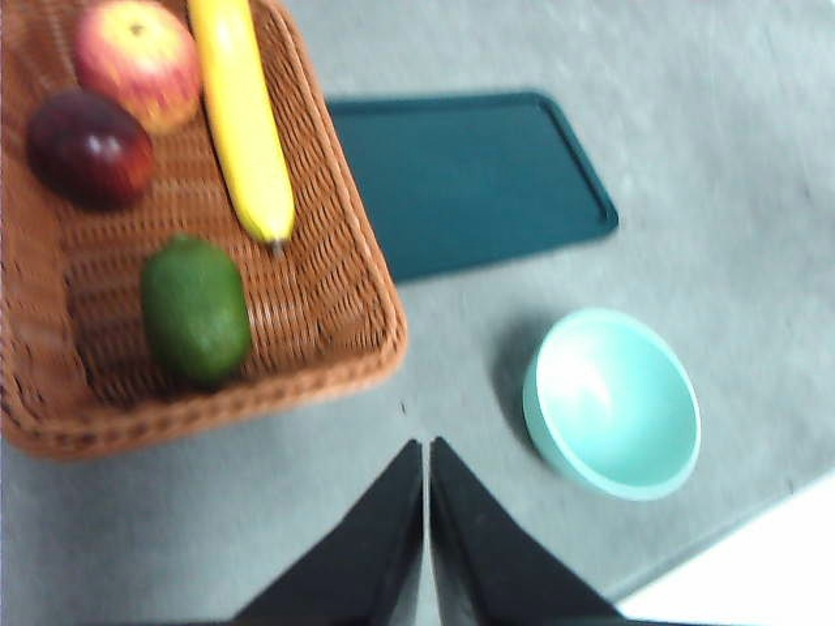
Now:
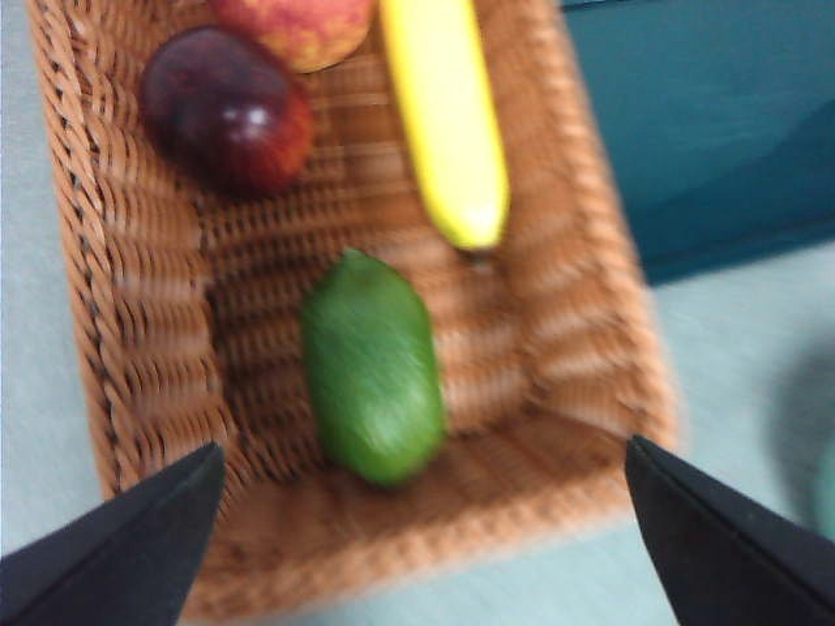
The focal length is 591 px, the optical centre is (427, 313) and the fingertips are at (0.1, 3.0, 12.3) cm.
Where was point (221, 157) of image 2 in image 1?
[86, 170]
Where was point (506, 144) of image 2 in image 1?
[292, 174]
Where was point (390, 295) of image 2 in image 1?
[209, 254]
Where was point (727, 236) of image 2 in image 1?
[458, 251]
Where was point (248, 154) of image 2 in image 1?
[106, 169]
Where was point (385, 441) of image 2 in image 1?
[204, 342]
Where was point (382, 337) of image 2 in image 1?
[202, 277]
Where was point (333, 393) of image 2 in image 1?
[165, 311]
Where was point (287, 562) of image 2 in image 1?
[126, 414]
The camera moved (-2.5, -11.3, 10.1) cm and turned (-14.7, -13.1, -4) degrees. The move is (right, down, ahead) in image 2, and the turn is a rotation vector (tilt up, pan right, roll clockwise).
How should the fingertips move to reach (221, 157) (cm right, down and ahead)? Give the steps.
Match in image 1: (86, 170)
Lens distortion: small
With the camera's turn undone = (86, 170) rotated by (14.7, 13.1, 4) degrees = (239, -1)
Shift in y = -1 - 157 = -158 px
Pixels from centre = -1 - 313 = -314 px
Depth = (focal length · move down - pixels from centre · move ahead) / shift = (591 · (-11.3) - (-314) · 10.1) / (-158) = (-6678.3 - (-3171.4)) / (-158) = -3506.9 / (-158) = 22.2 cm
Right of the camera = (x - centre x) · depth / focal length = (221 - 427) · 22.2 / 591 = -7.7 cm
Down from the camera = (y - centre y) · depth / focal length = (157 - 313) · 22.2 / 591 = -5.9 cm
Offset = (right, down, depth) - fingertips = (-7.7, -5.9, 22.2) - (0.1, 3.0, 12.3) = (-7.8, -8.9, 9.9) cm
Is that point where the fingertips would close? no
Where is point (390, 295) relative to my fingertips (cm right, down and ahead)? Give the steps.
Match in image 1: (209, 254)
Lens distortion: small
With the camera's turn undone = (209, 254) rotated by (14.7, 13.1, 4) degrees = (355, 90)
Shift in y = 90 - 295 = -205 px
Pixels from centre = 90 - 313 = -223 px
Depth = (focal length · move down - pixels from centre · move ahead) / shift = (591 · (-11.3) - (-223) · 10.1) / (-205) = (-6678.3 - (-2252.3)) / (-205) = -4426 / (-205) = 21.6 cm
Right of the camera = (x - centre x) · depth / focal length = (390 - 427) · 21.6 / 591 = -1.4 cm
Down from the camera = (y - centre y) · depth / focal length = (295 - 313) · 21.6 / 591 = -0.7 cm
Offset = (right, down, depth) - fingertips = (-1.4, -0.7, 21.6) - (0.1, 3.0, 12.3) = (-1.5, -3.7, 9.3) cm
Is that point where the fingertips would close? no
